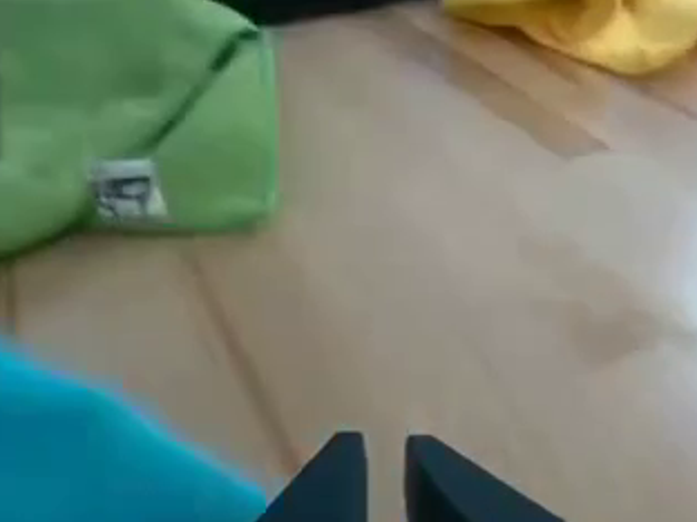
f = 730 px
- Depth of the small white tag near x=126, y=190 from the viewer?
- About 24.3 cm.
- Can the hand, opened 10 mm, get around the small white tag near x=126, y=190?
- no
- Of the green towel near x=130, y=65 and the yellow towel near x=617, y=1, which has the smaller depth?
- Should be the green towel.
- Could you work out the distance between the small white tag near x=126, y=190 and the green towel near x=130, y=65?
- 7.4 cm
